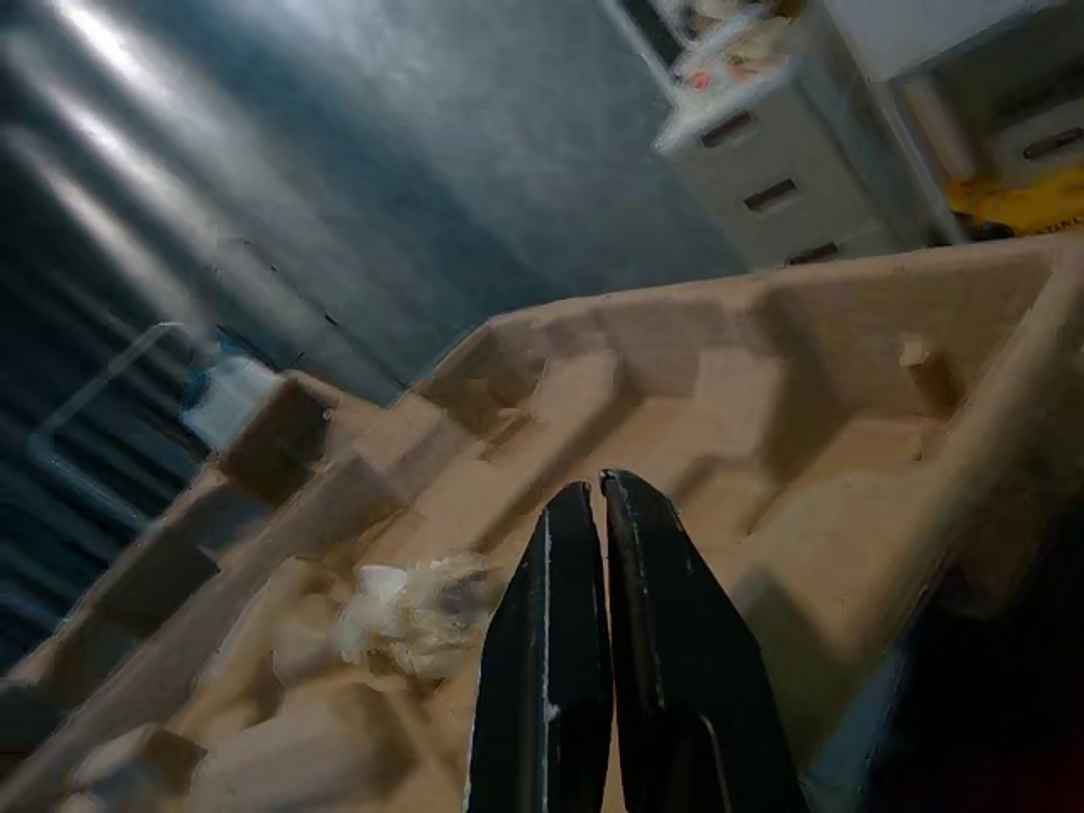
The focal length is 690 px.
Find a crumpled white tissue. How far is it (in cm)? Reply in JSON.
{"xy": [407, 613], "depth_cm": 20.9}
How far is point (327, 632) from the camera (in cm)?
23.2
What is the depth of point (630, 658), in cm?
7.3
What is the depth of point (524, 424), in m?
0.31
